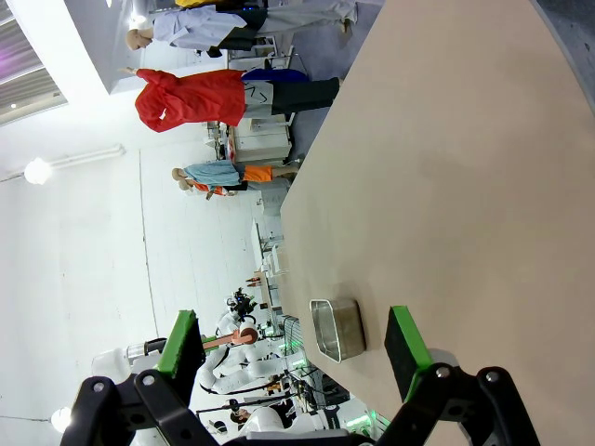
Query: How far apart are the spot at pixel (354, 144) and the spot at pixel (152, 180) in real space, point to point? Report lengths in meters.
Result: 4.52
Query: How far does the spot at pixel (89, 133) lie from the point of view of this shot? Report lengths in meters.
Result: 3.72
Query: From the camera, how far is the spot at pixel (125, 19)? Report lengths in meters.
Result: 3.09
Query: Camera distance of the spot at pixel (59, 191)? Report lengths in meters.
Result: 4.04
